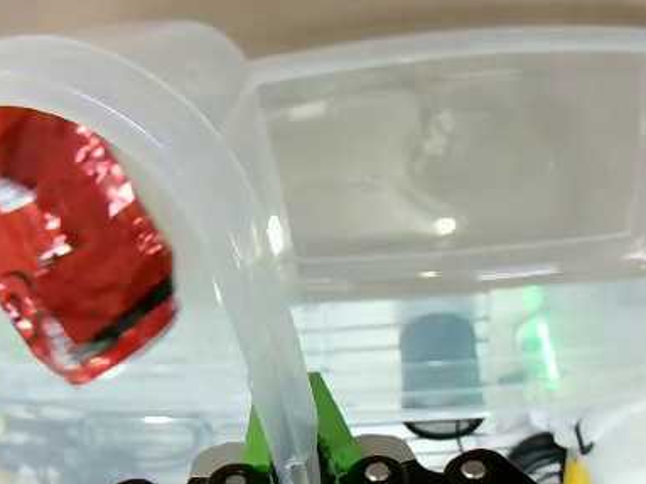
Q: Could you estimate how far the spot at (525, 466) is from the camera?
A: about 0.704 m
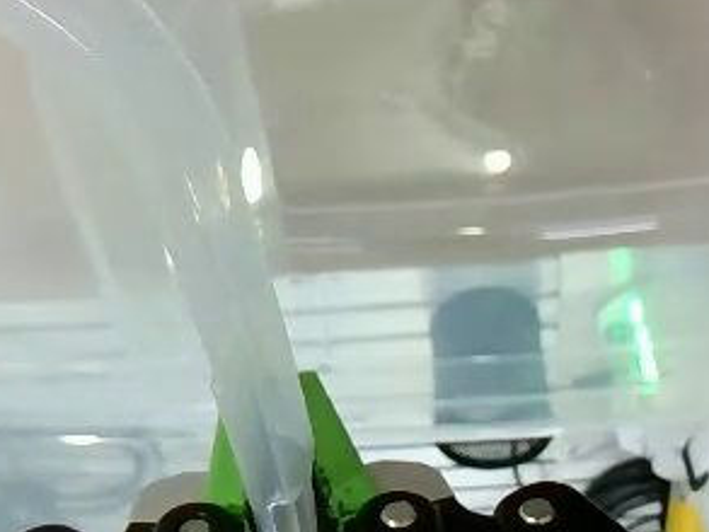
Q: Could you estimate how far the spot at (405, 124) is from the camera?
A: about 0.378 m
